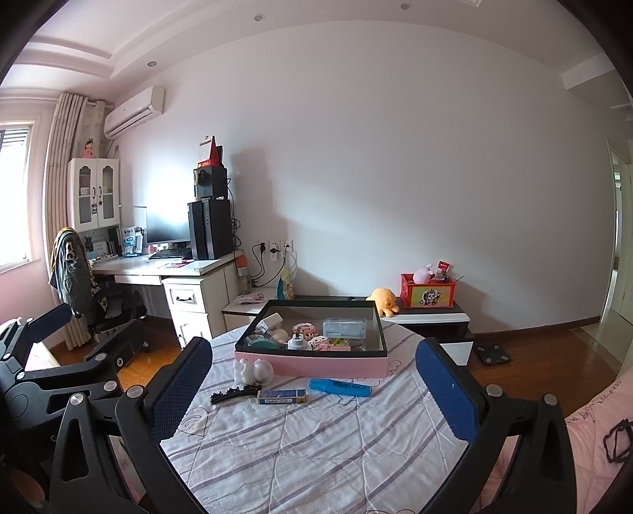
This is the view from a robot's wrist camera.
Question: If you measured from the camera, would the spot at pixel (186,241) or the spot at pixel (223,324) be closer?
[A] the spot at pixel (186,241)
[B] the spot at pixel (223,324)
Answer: B

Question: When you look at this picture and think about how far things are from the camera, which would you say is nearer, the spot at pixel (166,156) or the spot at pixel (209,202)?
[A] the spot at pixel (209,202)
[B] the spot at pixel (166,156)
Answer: A

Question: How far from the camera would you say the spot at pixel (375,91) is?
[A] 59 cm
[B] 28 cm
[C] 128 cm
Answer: C

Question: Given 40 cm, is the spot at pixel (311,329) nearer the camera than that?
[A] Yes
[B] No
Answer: B

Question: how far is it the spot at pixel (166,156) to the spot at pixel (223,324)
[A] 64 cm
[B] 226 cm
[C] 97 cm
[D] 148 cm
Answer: D

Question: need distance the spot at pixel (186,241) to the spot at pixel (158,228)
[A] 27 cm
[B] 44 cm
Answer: A

